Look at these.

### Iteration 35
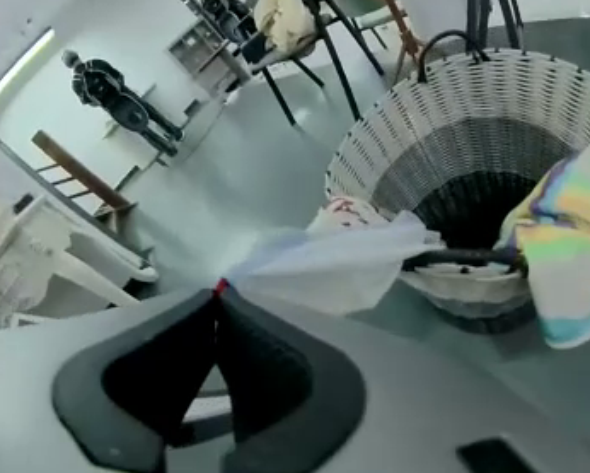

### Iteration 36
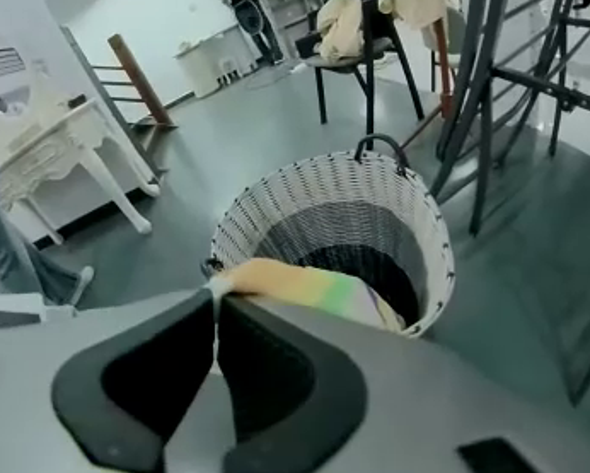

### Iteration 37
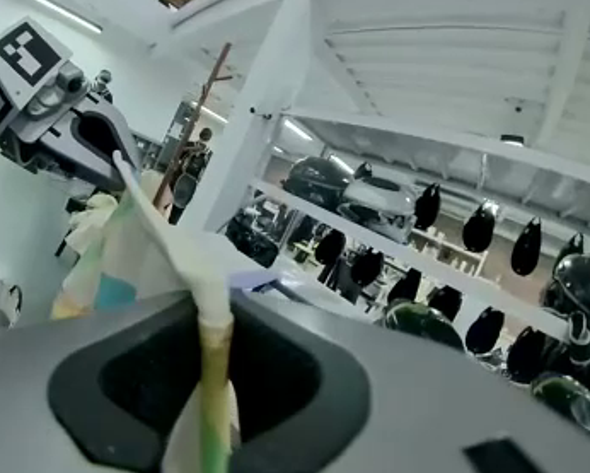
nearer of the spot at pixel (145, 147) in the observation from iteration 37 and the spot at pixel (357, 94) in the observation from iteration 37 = the spot at pixel (357, 94) in the observation from iteration 37
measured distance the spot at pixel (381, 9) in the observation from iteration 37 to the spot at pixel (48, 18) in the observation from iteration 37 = 4.7 m
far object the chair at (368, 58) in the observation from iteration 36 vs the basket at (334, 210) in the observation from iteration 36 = the chair
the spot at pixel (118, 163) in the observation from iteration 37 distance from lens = 0.2 m
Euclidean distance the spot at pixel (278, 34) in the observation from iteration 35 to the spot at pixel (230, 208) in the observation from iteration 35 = 0.9 m
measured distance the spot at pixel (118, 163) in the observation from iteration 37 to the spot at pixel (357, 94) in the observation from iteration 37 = 3.1 m
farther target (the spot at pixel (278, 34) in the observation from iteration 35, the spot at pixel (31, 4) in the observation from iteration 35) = the spot at pixel (31, 4) in the observation from iteration 35
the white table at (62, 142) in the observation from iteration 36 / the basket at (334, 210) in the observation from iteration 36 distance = 1.2 m
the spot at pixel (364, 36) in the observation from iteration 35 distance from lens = 1.5 m
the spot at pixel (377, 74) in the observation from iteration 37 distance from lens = 2.4 m
